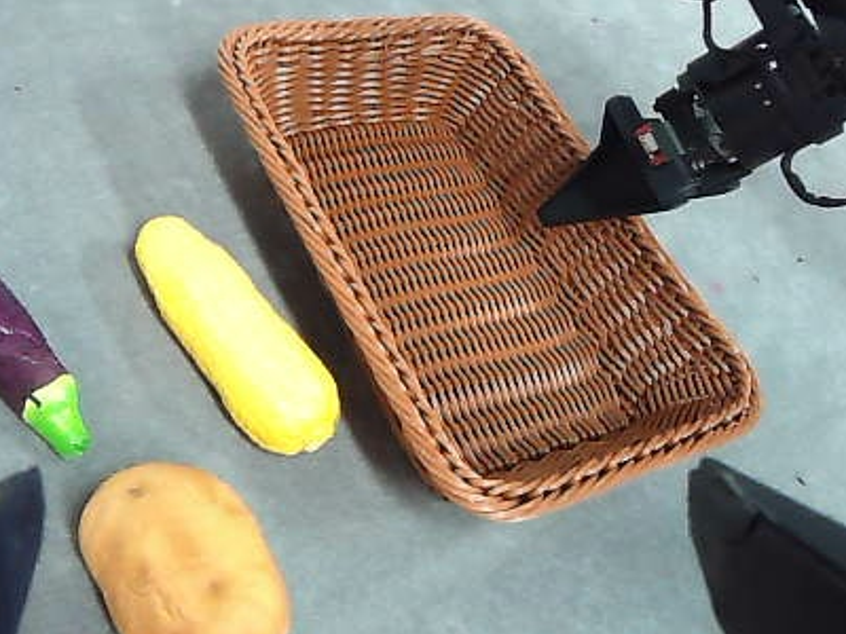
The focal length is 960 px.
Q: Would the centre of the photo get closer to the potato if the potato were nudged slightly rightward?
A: yes
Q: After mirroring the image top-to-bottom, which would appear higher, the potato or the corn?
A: the potato
